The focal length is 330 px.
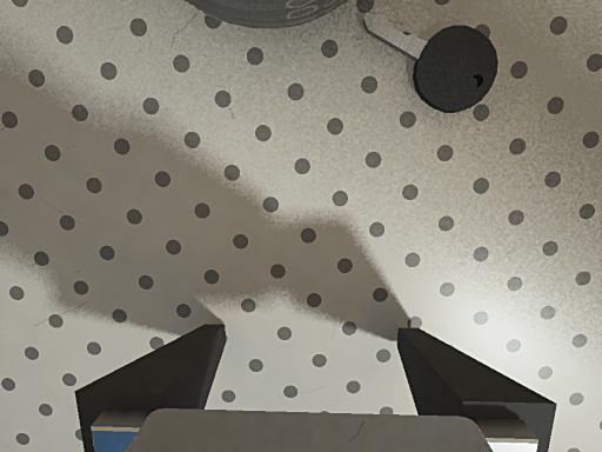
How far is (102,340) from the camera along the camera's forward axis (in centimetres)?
12.7

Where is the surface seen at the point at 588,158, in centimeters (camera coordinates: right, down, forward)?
(9.8, -2.3, 11.3)

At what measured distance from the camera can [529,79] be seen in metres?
0.11

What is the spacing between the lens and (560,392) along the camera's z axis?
12.8 centimetres

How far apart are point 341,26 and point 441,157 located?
0.177ft

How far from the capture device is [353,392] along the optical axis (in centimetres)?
12.9

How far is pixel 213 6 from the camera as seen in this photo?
94 millimetres

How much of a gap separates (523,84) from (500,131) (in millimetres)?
16

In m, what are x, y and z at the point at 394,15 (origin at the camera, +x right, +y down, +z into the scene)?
(0.030, -0.067, 0.106)

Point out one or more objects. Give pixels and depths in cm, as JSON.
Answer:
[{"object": "key", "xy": [443, 62], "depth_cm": 10.5}]

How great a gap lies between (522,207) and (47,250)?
0.559ft

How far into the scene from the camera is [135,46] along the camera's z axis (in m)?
0.11

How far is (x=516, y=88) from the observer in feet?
0.36

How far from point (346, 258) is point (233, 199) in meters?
0.04

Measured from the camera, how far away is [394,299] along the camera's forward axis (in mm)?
122
